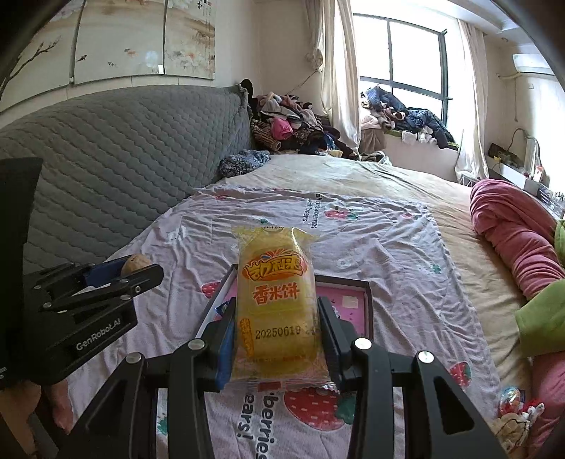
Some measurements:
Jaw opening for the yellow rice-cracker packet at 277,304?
0.040 m
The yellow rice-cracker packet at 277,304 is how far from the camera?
0.099 m
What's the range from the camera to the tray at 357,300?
0.418 m
